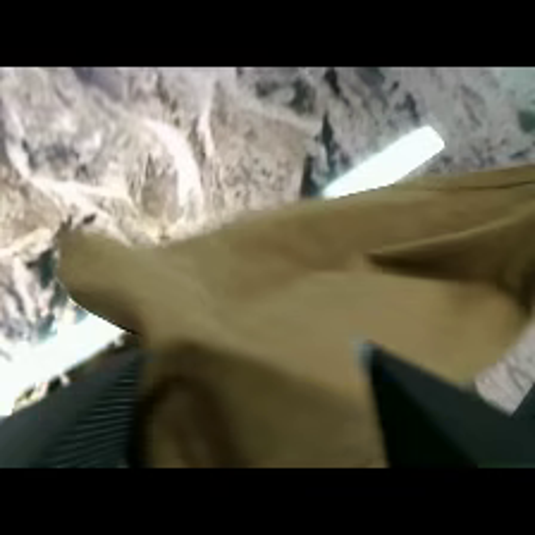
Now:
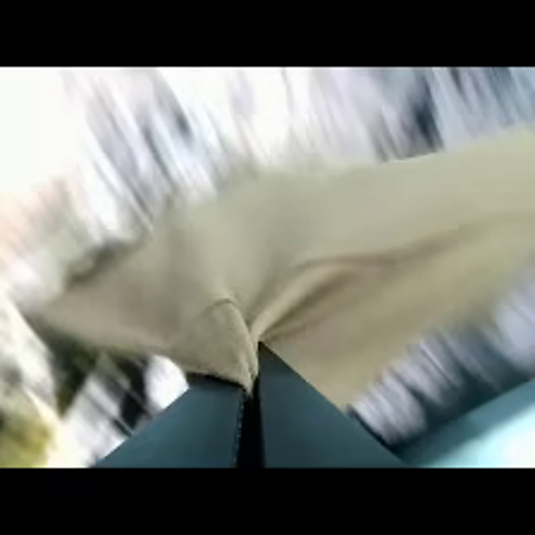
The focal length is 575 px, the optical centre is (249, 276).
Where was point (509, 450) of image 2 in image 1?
out of view
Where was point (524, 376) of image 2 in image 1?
out of view
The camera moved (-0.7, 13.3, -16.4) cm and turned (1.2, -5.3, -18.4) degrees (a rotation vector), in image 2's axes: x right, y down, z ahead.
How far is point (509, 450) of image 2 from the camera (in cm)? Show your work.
Match in image 1: out of view, so can't triangulate
Depth by eye ~ 72.5 cm
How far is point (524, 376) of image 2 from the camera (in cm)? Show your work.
Match in image 1: out of view, so can't triangulate
Depth by eye ~ 78.2 cm
